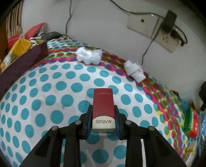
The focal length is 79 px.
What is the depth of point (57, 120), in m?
0.104
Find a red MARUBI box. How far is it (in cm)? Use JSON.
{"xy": [103, 109], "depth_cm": 9.9}
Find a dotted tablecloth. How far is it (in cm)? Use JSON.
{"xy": [51, 92], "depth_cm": 13.2}
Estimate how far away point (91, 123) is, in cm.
9.0
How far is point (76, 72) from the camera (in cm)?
17.8
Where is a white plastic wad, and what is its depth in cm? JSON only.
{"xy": [89, 56], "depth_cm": 18.5}
